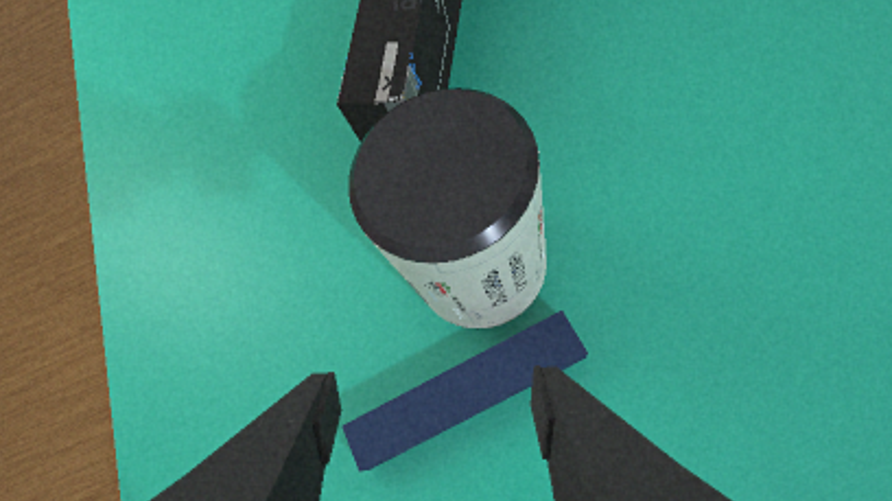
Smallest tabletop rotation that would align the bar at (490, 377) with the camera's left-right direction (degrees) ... 26
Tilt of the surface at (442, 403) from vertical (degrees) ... 90
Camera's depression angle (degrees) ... 64
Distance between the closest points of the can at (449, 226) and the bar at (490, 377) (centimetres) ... 1
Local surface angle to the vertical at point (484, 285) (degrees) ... 0
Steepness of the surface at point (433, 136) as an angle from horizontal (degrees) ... 0
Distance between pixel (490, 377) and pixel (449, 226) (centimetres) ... 10
